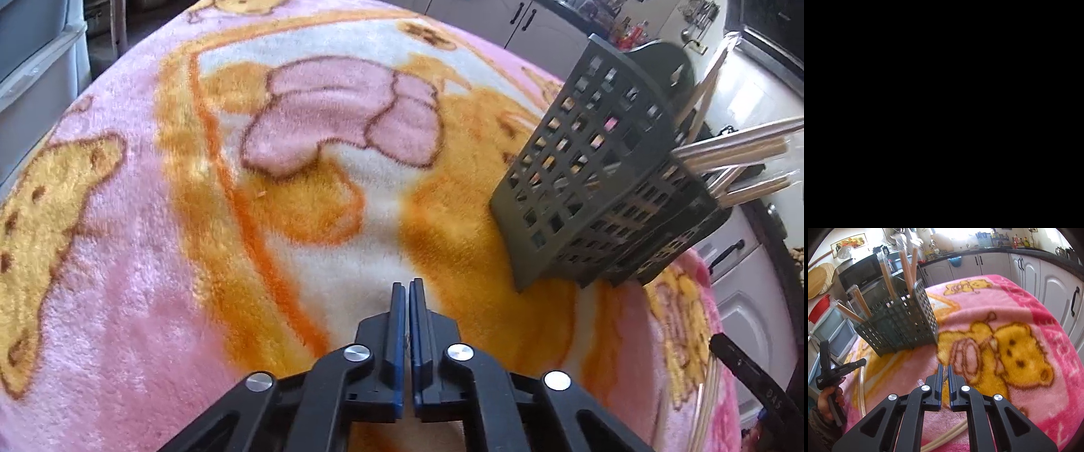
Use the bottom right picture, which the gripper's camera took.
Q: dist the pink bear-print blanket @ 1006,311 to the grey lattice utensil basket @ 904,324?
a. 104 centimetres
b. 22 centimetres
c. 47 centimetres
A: b
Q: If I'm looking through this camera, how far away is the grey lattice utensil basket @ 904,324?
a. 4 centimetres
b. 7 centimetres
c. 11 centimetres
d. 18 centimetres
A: d
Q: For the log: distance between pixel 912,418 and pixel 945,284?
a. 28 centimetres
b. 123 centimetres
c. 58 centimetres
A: c
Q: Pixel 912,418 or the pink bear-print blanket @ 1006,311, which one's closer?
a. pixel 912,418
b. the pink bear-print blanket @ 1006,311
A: a
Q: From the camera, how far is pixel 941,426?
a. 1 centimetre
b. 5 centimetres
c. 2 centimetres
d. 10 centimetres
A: d
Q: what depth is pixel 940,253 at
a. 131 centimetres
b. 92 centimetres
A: a
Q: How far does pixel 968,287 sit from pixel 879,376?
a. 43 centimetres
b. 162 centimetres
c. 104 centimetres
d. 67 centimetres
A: a
